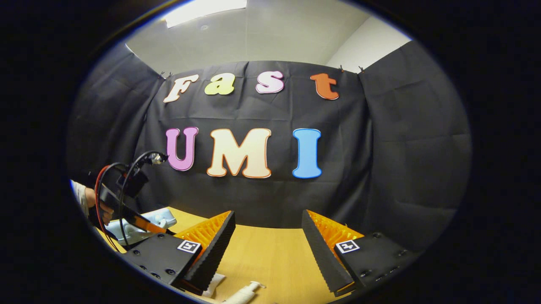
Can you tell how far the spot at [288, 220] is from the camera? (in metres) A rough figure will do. 0.72 m
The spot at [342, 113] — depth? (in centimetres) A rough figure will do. 76 cm
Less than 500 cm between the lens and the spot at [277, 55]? yep
